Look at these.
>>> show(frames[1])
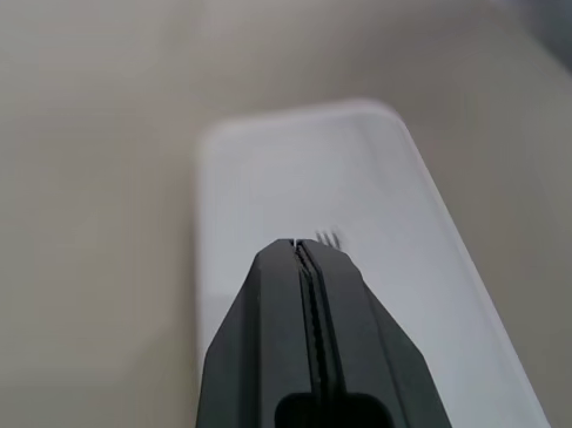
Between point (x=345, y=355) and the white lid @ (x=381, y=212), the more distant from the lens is the white lid @ (x=381, y=212).
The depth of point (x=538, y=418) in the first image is 10.6 cm.
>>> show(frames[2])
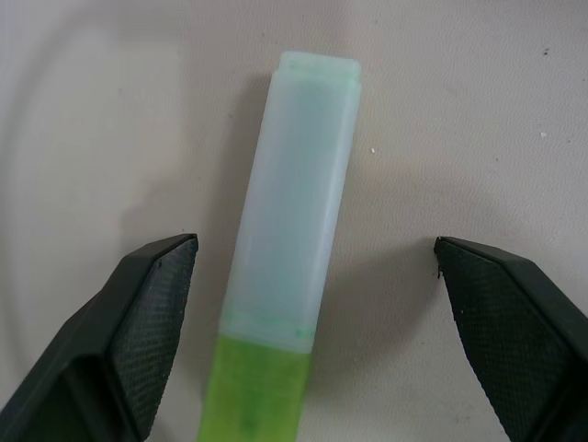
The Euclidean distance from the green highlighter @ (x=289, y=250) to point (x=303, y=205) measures 1.1 cm.
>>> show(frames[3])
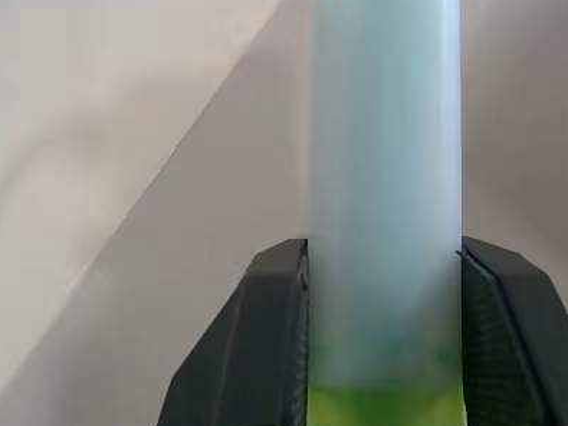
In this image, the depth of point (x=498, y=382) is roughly 6.7 cm.
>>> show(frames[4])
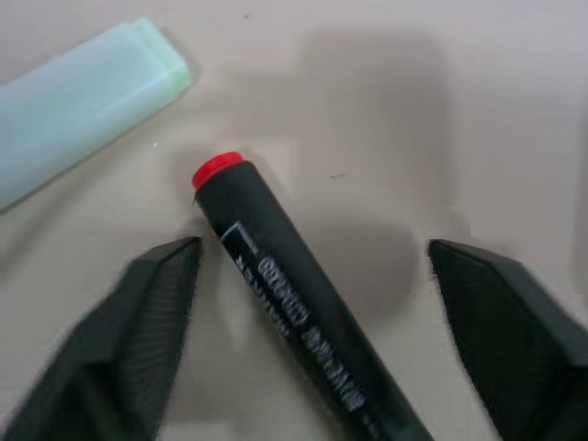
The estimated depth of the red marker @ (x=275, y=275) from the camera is 8.9 cm.
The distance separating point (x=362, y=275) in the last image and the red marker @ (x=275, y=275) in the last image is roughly 2.7 cm.
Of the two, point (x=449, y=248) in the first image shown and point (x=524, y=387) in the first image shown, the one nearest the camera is point (x=524, y=387) in the first image shown.
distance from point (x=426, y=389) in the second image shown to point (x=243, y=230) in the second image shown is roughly 6.5 cm
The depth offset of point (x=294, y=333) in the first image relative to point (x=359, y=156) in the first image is -8.6 cm.
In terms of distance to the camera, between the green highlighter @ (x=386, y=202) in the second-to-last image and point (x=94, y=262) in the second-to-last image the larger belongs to point (x=94, y=262) in the second-to-last image.
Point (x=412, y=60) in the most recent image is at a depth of 11.9 cm.
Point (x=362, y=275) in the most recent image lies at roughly 10.2 cm from the camera.
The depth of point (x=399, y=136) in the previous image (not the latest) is 8.7 cm.
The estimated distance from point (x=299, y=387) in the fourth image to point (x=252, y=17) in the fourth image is 11.4 cm.
